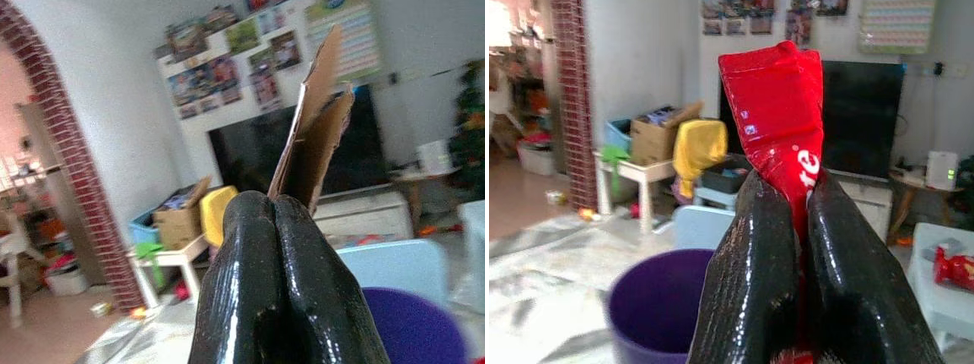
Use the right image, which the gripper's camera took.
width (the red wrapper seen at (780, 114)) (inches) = 1
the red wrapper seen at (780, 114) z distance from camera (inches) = 4
